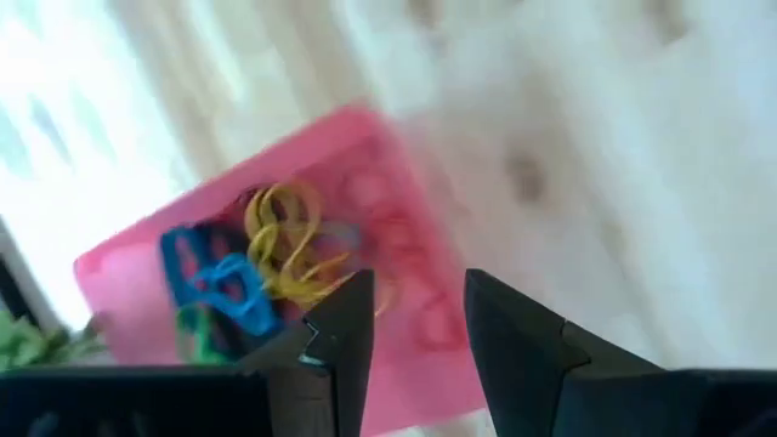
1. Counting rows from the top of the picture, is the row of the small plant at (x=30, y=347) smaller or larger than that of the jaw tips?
The row number is larger for the small plant at (x=30, y=347).
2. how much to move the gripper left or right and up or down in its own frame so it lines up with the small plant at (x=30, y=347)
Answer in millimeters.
You'd move 254 mm to the left and 115 mm down.
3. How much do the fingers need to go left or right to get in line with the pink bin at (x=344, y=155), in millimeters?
About 44 mm to the left.
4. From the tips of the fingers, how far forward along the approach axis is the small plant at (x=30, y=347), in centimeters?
It's 12.1 cm.
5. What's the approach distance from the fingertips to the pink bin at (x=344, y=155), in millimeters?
Close to 183 mm.
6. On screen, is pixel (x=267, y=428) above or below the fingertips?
Pixel (x=267, y=428) appears below the fingertips in the picture.
